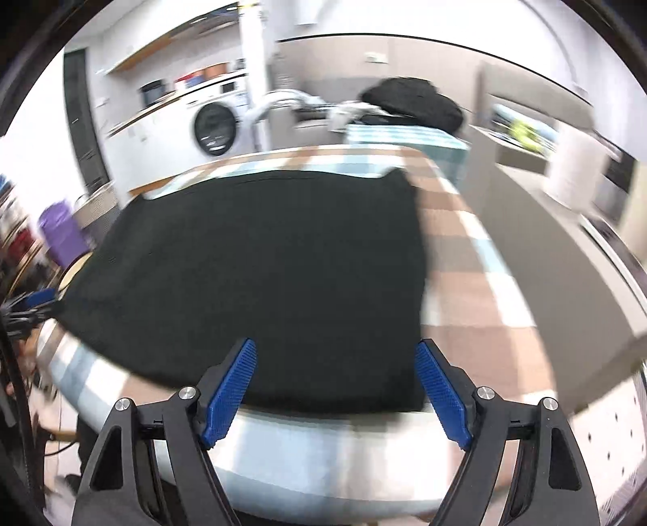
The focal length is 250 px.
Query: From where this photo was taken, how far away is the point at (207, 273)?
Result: 22.6 cm.
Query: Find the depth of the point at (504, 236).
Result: 34.2 cm.
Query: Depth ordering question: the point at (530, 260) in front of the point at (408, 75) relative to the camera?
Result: Yep.
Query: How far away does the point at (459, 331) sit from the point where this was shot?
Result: 17.2 cm.
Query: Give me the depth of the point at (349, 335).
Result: 16.8 cm.
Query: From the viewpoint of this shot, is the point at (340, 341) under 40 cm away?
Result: Yep.
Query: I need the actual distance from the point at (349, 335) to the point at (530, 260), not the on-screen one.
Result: 29.3 cm.
